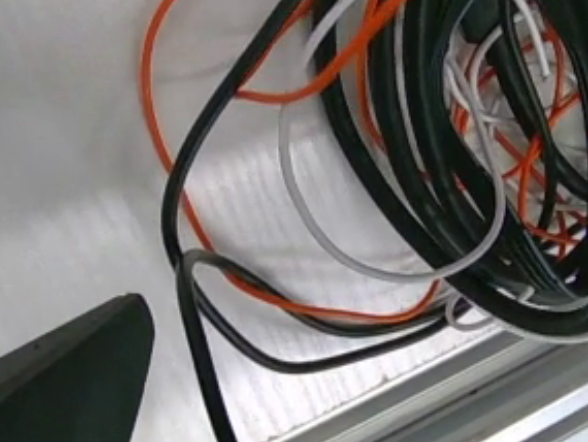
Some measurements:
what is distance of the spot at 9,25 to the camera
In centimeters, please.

The range from the camera to the spot at 9,25 is 17.1 centimeters.

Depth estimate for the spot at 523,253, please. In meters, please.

The spot at 523,253 has a depth from the camera of 0.203 meters.

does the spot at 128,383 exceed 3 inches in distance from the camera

Yes.

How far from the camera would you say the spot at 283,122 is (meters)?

Measured from the camera, the spot at 283,122 is 0.198 meters away.

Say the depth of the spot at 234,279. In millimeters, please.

The spot at 234,279 sits 208 millimeters from the camera.

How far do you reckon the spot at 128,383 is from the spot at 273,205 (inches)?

Measured in 3D, the distance from the spot at 128,383 to the spot at 273,205 is 2.9 inches.

